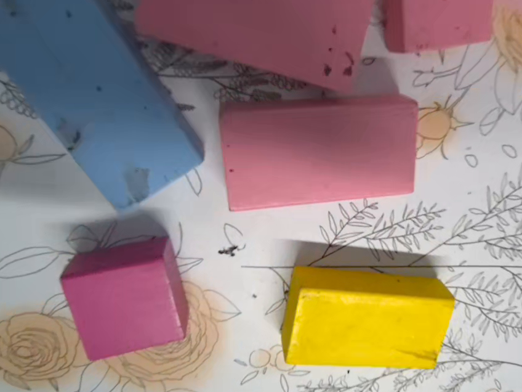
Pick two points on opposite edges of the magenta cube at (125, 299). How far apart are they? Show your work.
Actual size ≈ 3.1 cm
Edge pixels: (113, 247), (137, 349)
Apparent size = √((137 − 113)² + (349 − 247)²) = 105 px
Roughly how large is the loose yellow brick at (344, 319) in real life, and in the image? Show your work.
Actual size ≈ 6.2 cm
Edge pixels: (284, 314), (448, 328)
Apparent size = √((448 − 284)² + (328 − 314)²) = 165 px
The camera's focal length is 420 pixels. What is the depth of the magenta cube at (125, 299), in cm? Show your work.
Depth = focal length × actual size ÷ apparent size = 420 × 3.1 ÷ 105 = 12.4 cm
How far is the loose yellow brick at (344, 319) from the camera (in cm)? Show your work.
Depth = focal length × actual size ÷ apparent size = 420 × 6.2 ÷ 165 = 15.8 cm
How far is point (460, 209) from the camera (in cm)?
16.0
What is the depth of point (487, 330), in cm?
18.2
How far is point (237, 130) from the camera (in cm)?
11.9
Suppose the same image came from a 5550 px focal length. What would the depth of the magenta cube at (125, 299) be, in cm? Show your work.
Depth = focal length × actual size ÷ apparent size = 5550 × 3.1 ÷ 105 = 163.9 cm
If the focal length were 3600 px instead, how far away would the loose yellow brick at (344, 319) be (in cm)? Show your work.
Depth = focal length × actual size ÷ apparent size = 3600 × 6.2 ÷ 165 = 135.3 cm
